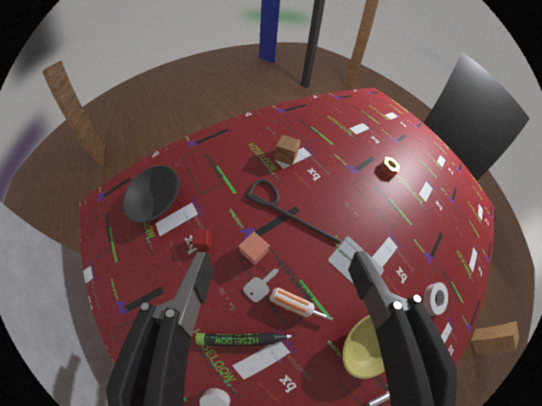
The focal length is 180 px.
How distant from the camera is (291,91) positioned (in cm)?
175.0

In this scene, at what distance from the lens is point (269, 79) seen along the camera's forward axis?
6.325 feet

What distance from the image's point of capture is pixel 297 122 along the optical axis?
0.41 meters

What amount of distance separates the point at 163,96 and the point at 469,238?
8.845 ft

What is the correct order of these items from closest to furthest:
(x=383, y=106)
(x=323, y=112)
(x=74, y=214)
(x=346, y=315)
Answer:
(x=346, y=315) → (x=323, y=112) → (x=383, y=106) → (x=74, y=214)

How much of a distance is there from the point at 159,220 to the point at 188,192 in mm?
69

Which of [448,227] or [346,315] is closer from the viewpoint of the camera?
[346,315]

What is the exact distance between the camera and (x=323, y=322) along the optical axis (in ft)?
0.65

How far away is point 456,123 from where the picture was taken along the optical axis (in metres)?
0.66

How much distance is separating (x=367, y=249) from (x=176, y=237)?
0.968 ft

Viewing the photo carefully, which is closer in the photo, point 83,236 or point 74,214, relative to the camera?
point 83,236

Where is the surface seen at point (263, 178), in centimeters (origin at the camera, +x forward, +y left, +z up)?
(31.1, 1.2, 4.1)

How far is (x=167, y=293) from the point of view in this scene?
7.97 inches

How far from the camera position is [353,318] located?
7.87 inches

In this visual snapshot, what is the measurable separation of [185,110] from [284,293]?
6.022 feet

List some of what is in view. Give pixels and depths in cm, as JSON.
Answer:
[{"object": "card", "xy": [345, 255], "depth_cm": 24.7}, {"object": "key", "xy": [258, 287], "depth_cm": 21.8}, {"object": "screwdriver", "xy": [295, 304], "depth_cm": 19.4}, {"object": "marker", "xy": [239, 339], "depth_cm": 17.0}, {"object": "bowl", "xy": [362, 351], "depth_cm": 17.0}, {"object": "block", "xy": [254, 248], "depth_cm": 22.0}]

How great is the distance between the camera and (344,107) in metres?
0.48

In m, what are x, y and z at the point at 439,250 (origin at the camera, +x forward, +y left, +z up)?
(0.253, -0.350, -0.099)
